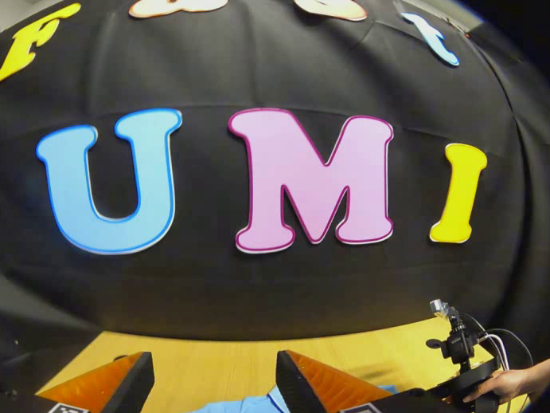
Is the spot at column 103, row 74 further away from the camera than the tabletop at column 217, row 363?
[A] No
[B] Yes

A

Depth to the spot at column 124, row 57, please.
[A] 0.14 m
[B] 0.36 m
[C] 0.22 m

B

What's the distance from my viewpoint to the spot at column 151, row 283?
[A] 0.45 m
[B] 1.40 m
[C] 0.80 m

A

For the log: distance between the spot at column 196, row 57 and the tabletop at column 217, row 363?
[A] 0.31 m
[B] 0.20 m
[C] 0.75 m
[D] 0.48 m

C

